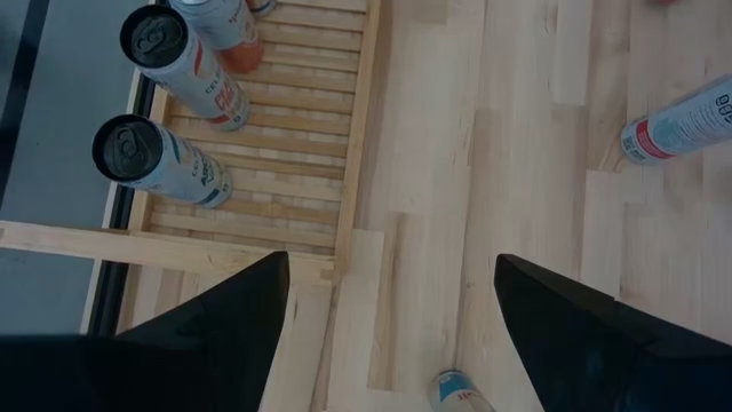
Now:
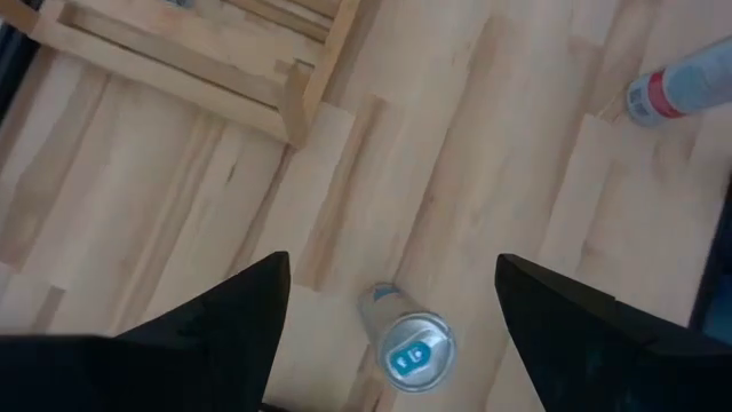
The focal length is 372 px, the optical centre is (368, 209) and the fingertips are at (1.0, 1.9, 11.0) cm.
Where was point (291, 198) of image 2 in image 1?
[348, 321]
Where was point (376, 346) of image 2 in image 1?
out of view
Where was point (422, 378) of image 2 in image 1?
out of view
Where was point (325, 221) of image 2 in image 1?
[382, 333]
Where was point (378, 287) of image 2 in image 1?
[441, 379]
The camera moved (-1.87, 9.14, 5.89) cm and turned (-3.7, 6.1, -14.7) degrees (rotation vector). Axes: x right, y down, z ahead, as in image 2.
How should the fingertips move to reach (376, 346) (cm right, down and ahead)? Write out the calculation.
In image 1: out of view, so can't triangulate
Estimated depth ≈ 23.8 cm
Right of the camera = (x - centre x) × depth / focal length = (376 - 368) × 23.8 / 372 = 0.5 cm
Down from the camera = (y - centre y) × depth / focal length = (346 - 209) × 23.8 / 372 = 8.8 cm
From the fingertips = (right, down, depth) - fingertips = (0.5, 8.8, 23.8) - (1.0, 1.9, 11.0) = (-0.5, 6.9, 12.8) cm
Between the fingers? no
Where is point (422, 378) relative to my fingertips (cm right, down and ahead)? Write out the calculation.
In image 1: out of view, so can't triangulate
Estimated depth ≈ 22.7 cm
Right of the camera = (x - centre x) × depth / focal length = (422 - 368) × 22.7 / 372 = 3.3 cm
Down from the camera = (y - centre y) × depth / focal length = (378 - 209) × 22.7 / 372 = 10.3 cm
From the fingertips = (right, down, depth) - fingertips = (3.3, 10.3, 22.7) - (1.0, 1.9, 11.0) = (2.3, 8.4, 11.7) cm
Between the fingers? no
